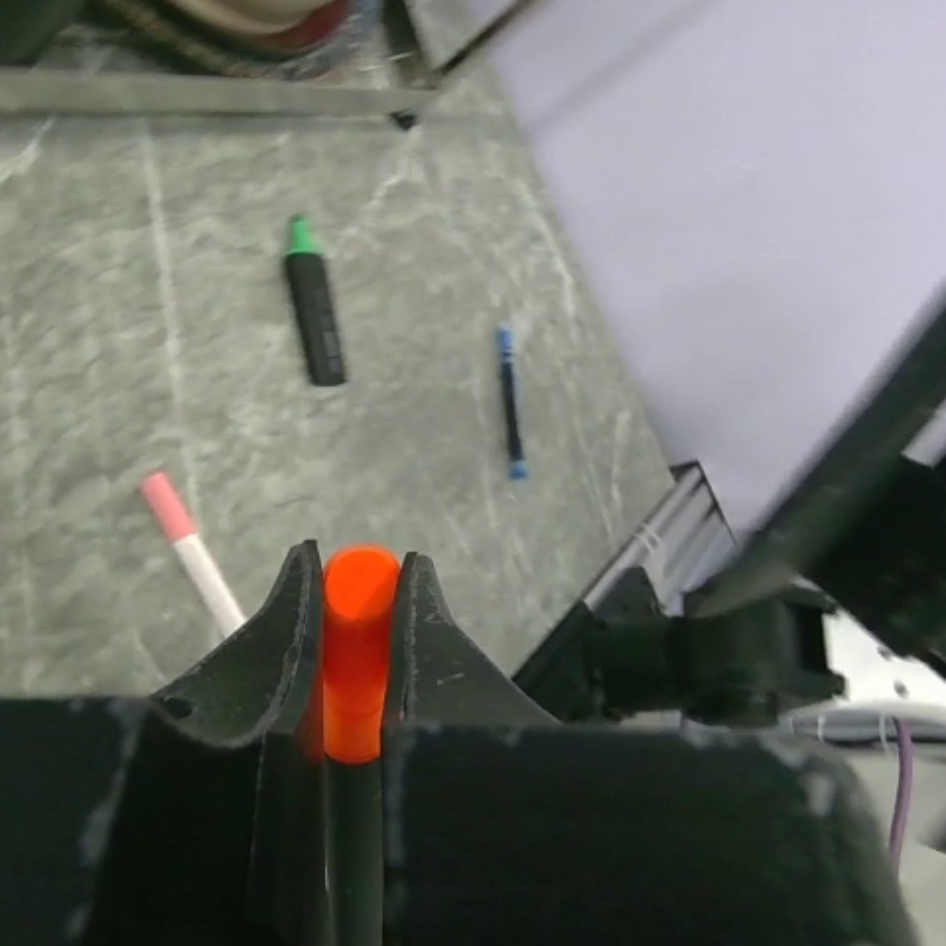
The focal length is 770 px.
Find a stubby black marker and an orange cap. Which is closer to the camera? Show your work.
Stubby black marker: pixel (304, 265), depth ≈ 42.4 cm
Orange cap: pixel (361, 576), depth ≈ 12.7 cm
Depths: 12.7 < 42.4
Answer: orange cap
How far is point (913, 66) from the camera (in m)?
0.545
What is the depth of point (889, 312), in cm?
60.8
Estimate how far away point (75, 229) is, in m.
0.347
